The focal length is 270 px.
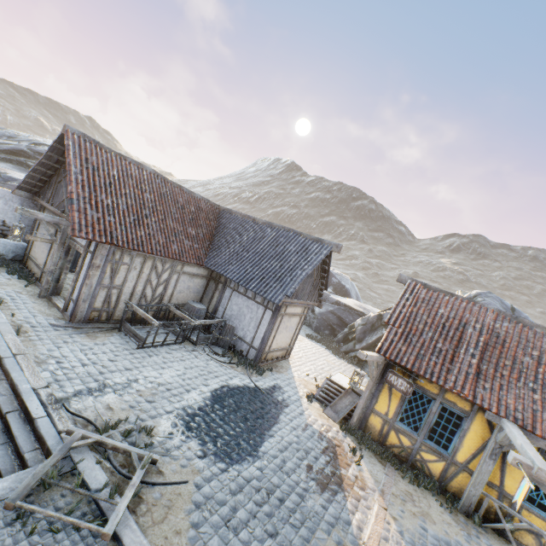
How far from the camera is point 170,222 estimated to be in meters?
11.7

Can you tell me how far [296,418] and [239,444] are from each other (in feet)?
8.93

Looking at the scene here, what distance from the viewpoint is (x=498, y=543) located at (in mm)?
7008

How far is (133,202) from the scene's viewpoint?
1038 cm

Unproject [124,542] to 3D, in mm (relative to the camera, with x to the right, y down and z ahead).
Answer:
(-2130, 3851, 3906)

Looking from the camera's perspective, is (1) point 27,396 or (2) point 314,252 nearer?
(1) point 27,396

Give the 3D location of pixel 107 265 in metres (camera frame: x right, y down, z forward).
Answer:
(-5.56, -0.24, 9.19)

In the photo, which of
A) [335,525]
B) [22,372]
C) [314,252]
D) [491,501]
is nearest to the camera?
[335,525]

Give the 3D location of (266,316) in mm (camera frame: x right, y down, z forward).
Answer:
(-271, 1822, 11547)

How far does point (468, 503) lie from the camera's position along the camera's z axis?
7.50 meters

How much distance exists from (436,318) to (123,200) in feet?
39.7

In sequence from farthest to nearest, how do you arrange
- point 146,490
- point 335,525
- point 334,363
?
point 334,363, point 335,525, point 146,490

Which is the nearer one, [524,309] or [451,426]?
[451,426]

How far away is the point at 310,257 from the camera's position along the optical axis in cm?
1185

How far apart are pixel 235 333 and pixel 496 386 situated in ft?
29.7

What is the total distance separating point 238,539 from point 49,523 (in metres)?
2.84

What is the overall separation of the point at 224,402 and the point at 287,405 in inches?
96.0

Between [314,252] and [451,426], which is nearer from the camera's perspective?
[451,426]

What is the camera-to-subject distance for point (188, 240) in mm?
12297

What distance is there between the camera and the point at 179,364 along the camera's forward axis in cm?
923

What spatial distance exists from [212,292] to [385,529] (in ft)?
33.5

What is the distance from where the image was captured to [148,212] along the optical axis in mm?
10898

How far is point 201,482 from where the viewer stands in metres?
5.36
